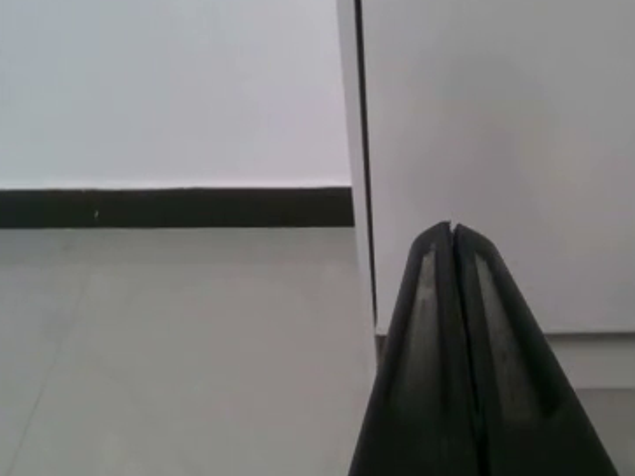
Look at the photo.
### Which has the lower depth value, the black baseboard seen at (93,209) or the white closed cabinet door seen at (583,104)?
the white closed cabinet door

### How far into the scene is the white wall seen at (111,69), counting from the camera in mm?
about 578 millimetres

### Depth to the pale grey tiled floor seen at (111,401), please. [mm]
about 587 millimetres

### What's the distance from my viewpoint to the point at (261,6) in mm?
about 515 millimetres

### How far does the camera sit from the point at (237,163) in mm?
about 645 millimetres

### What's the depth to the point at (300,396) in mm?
about 566 millimetres

